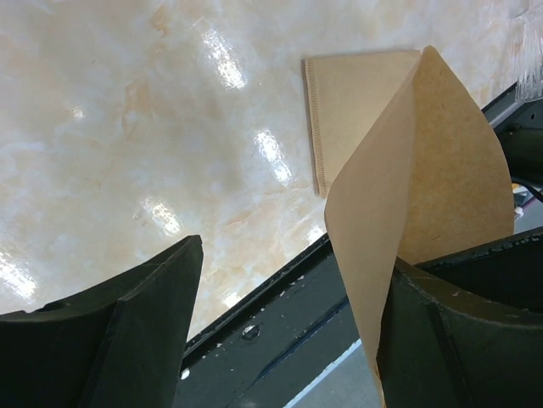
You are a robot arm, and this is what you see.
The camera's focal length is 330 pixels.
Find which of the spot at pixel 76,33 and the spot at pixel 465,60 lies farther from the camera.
The spot at pixel 465,60 lies farther out.

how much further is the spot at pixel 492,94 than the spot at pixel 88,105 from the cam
That's about 159 mm.

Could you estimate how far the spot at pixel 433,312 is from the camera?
Around 75 mm.

